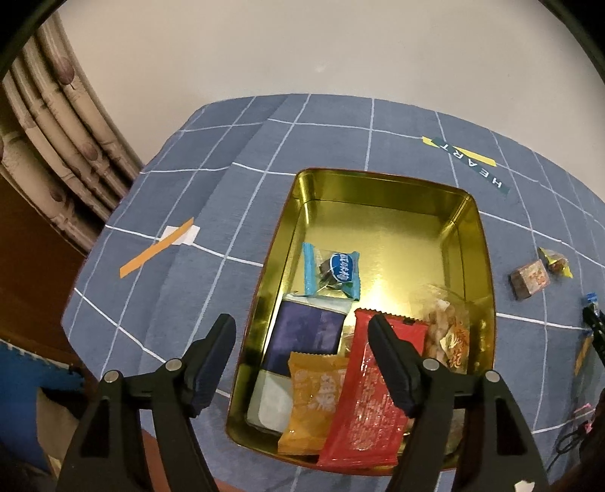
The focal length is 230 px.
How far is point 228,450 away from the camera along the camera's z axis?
143 millimetres

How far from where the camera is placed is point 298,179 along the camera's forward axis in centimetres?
20.7

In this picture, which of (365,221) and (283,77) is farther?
(283,77)

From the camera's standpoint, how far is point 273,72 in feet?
1.195

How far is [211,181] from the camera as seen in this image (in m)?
0.300

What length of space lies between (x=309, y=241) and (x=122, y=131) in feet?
2.983

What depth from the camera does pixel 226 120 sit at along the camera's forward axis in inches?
15.29

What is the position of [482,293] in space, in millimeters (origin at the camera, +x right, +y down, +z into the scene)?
(147, 30, 146)

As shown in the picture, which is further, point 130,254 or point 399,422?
point 130,254

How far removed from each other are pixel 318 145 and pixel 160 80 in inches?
20.37

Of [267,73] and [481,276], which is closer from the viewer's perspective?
[481,276]

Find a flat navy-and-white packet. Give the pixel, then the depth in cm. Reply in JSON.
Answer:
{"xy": [302, 333], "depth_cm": 17.3}

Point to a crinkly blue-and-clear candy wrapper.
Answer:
(332, 272)

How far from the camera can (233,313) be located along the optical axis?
20.5 centimetres

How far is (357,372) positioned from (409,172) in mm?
247

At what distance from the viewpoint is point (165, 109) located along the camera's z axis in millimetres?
494

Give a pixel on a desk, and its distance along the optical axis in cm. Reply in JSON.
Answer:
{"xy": [233, 212], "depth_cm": 26.0}

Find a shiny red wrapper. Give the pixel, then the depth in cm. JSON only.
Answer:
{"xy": [371, 393], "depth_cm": 11.9}

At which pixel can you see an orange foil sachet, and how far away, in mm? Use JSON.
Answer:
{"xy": [309, 400], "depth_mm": 134}

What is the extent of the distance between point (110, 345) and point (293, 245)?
0.262 metres

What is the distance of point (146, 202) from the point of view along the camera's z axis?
307 mm

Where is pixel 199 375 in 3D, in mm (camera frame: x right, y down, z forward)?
(-35, 41, 67)
